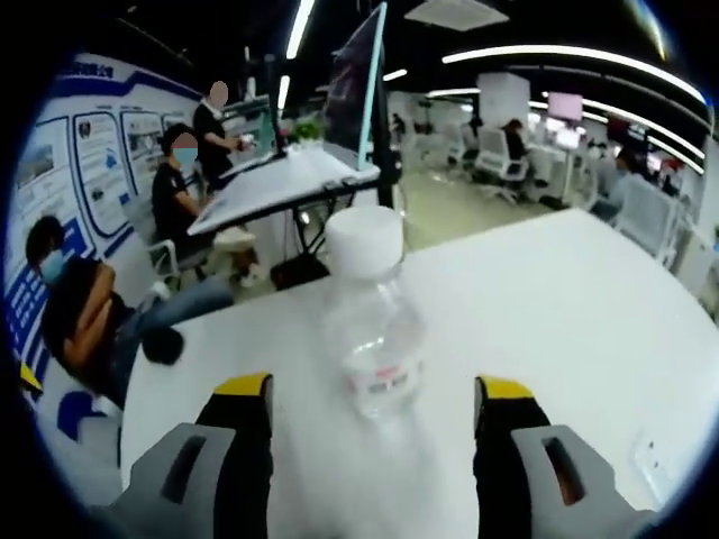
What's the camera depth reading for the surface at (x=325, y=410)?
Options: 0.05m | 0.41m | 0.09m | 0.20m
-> 0.20m
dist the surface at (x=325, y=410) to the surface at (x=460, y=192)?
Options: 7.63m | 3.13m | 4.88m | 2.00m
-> 3.13m
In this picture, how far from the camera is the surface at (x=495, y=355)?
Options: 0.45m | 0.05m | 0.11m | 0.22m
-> 0.22m
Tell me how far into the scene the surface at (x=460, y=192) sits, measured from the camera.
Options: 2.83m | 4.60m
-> 2.83m
